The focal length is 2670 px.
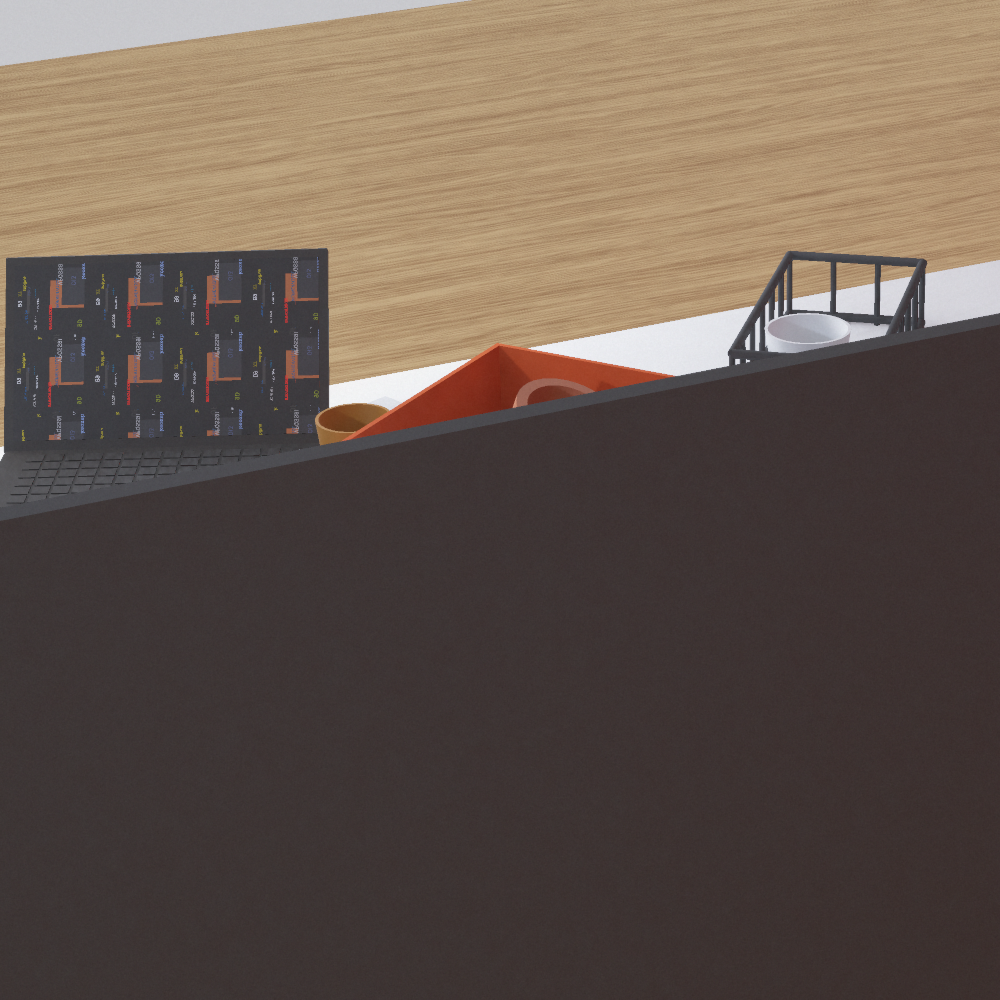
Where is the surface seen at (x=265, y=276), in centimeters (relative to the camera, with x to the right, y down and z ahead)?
(-22.9, -21.8, 260.3)

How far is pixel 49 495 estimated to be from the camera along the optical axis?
2485mm

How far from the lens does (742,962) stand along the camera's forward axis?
205.4 cm

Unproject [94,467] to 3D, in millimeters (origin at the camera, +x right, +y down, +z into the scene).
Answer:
(-386, -31, 2538)

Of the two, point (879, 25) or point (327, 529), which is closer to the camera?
point (327, 529)

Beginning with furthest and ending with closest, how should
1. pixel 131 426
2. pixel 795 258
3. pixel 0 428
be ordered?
pixel 0 428 → pixel 795 258 → pixel 131 426

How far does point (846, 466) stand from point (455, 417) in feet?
1.997

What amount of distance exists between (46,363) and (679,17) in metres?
4.512

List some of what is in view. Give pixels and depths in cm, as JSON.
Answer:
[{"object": "laptop", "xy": [158, 364], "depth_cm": 259.2}]

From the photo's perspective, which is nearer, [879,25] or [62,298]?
[62,298]

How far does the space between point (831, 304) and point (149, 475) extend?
2.550ft

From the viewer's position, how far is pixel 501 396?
8.243ft

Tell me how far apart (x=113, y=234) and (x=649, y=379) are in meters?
3.215

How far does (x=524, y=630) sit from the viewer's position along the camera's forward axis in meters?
1.862

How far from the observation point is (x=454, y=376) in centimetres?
243.3

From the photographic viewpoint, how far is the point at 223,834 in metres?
1.830

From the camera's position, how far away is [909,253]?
5.166 meters

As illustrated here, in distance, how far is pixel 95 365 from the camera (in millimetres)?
2595
